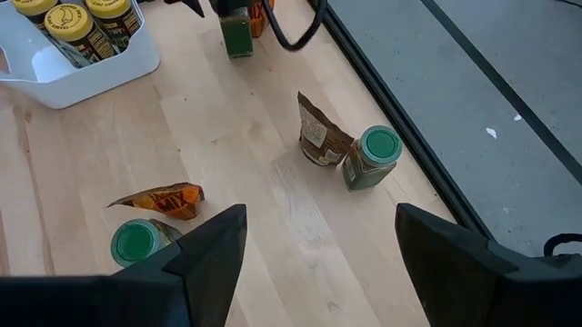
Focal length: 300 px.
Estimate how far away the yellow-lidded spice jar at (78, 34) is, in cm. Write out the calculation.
Physical size: about 4.2 cm
Opposite edges: (67, 44), (94, 23)
Size in the image = sqrt((94 - 67)^2 + (44 - 23)^2) = 34 px
Depth = focal length * physical size / size in the image = 300 * 4.2 / 34 = 37.1 cm
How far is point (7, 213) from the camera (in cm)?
38.1
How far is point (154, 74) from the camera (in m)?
0.464
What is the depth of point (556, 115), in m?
1.442
